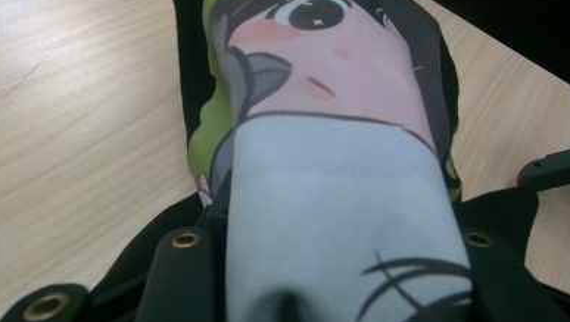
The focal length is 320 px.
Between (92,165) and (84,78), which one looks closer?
(92,165)

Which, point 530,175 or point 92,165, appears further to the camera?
point 530,175

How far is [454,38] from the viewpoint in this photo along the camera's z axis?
0.268 meters

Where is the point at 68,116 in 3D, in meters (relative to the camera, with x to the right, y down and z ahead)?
(-0.103, -0.021, 0.151)

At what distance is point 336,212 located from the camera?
0.199 ft

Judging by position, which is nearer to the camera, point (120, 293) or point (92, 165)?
point (120, 293)

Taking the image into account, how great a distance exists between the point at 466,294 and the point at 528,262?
0.139 m

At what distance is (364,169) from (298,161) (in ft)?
0.044

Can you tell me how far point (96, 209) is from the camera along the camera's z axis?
0.427 ft

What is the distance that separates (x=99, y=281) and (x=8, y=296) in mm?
28

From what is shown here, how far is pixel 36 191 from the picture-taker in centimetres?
12.9

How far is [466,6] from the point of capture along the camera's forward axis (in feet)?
1.058

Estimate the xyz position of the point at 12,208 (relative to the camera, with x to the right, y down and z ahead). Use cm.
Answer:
(-10.7, 1.9, 12.3)

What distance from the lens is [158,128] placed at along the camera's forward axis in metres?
0.158

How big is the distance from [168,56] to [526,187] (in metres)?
0.216

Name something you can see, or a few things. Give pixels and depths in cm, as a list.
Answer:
- cloth [324, 172]: 6.4 cm

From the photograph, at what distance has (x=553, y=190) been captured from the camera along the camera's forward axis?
0.640 feet

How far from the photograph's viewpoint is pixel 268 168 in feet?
0.214
